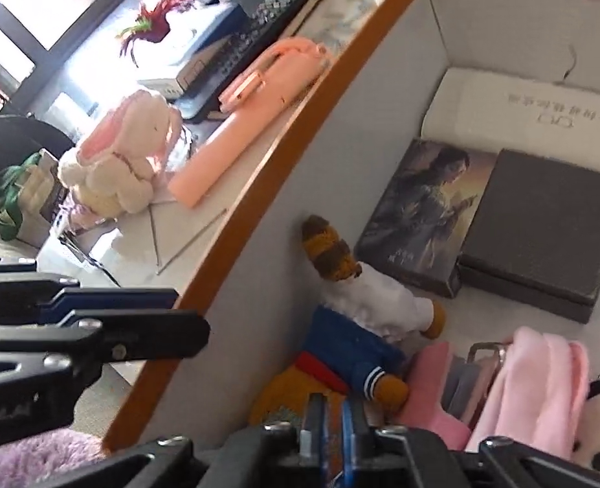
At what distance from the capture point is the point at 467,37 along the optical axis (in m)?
0.271

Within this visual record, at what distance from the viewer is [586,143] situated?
0.232 metres

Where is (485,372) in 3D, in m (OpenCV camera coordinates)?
(0.072, 0.049, 0.173)

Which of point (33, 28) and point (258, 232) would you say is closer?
point (258, 232)

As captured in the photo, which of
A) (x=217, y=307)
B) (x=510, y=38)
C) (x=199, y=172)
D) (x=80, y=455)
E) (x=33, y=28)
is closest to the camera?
(x=217, y=307)

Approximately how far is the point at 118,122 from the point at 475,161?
0.277 metres

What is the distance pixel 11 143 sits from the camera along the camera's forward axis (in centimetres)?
98.9

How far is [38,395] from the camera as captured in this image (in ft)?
0.343

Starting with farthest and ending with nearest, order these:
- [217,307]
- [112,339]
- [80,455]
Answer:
[80,455] > [217,307] > [112,339]

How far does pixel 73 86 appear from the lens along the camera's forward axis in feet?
6.377

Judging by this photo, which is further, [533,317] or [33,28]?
[33,28]

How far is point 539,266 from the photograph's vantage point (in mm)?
209

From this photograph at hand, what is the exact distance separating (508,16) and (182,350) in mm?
245

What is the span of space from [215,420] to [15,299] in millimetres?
102

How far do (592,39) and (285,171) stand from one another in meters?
0.185

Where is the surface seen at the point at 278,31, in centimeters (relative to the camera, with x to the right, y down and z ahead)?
(-2.4, -21.2, 45.1)

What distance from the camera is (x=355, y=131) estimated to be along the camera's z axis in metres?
0.242

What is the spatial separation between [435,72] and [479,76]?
29 mm

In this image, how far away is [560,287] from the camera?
0.654 feet

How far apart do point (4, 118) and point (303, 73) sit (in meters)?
0.964

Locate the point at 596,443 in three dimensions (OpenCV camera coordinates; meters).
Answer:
(0.100, 0.066, 0.131)

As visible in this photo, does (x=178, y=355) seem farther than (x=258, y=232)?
No

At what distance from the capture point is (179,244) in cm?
37.6
